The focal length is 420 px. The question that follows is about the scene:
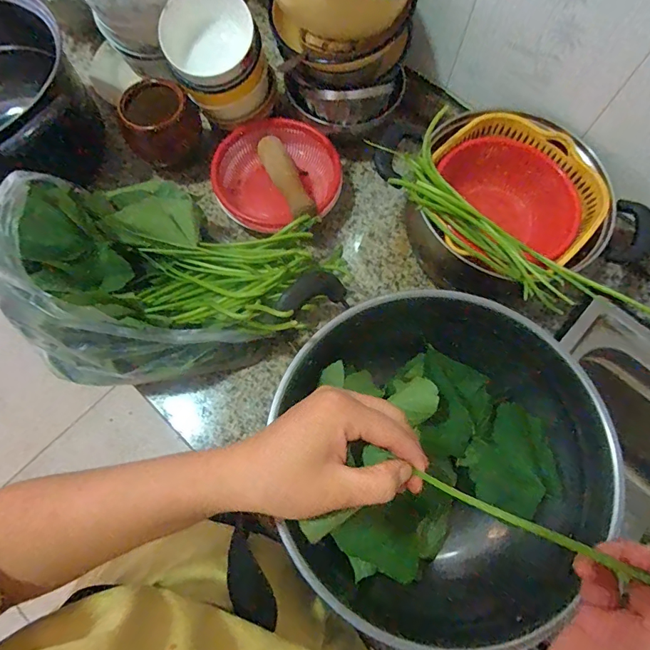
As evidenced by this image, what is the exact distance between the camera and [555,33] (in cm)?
47.7

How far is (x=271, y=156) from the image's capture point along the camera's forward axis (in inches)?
23.46

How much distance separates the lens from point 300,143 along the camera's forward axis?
0.62 m

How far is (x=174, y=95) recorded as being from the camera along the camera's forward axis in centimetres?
58.1

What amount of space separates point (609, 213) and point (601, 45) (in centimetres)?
17.8

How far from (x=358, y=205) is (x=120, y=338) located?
375mm

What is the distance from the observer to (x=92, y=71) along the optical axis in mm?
693

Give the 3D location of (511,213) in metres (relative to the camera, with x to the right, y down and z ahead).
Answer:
(0.247, -0.148, 0.560)

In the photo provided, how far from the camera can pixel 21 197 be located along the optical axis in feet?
1.37

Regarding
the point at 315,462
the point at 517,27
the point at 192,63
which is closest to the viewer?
the point at 315,462

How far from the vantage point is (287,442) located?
24.0cm

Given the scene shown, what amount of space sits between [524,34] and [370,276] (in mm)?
339

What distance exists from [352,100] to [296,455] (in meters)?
0.49

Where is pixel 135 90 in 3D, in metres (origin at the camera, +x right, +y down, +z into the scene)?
(-0.252, -0.311, 0.560)

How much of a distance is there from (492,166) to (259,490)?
506mm

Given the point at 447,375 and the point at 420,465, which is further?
the point at 447,375

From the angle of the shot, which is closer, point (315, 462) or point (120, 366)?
point (315, 462)

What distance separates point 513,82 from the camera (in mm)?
559

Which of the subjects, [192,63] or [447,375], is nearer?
[447,375]

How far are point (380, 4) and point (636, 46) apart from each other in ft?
0.89

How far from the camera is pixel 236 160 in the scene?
627 millimetres

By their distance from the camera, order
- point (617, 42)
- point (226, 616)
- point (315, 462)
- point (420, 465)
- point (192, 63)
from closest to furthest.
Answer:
point (315, 462), point (420, 465), point (226, 616), point (617, 42), point (192, 63)

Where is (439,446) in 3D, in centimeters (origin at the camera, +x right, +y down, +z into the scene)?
(13.2, 14.0, 48.6)
